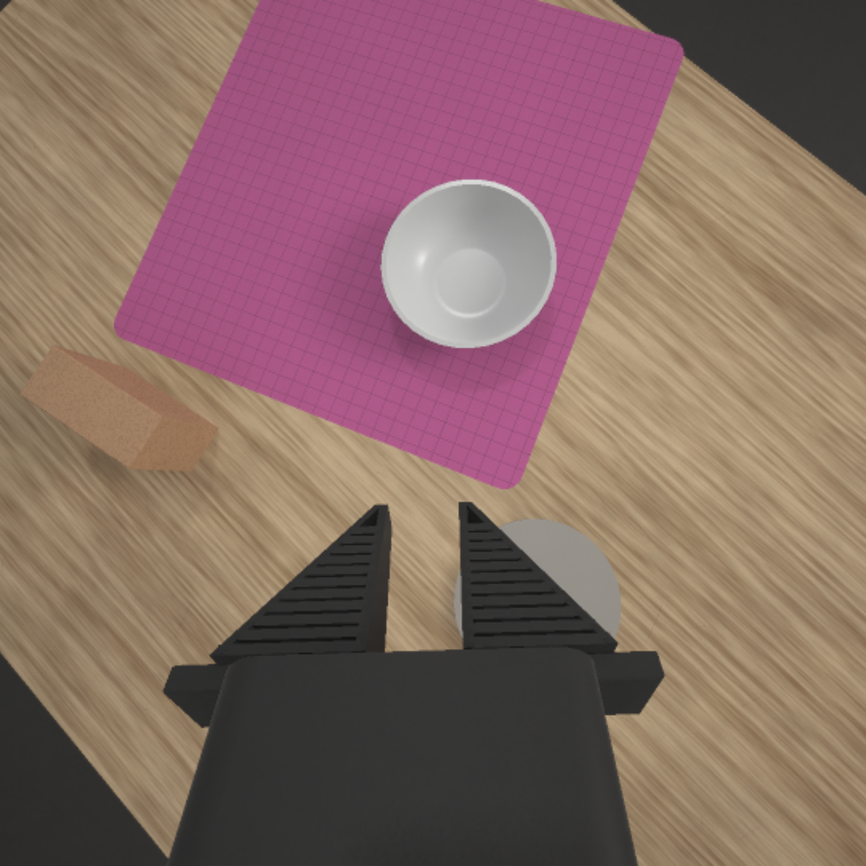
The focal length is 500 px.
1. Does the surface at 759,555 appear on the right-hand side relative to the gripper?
yes
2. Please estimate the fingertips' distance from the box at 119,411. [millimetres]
211 millimetres
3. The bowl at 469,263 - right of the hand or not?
yes
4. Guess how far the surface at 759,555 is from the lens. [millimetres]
289 millimetres
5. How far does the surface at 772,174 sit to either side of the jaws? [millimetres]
right: 212 millimetres
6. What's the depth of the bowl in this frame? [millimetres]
316 millimetres
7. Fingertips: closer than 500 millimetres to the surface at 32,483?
yes
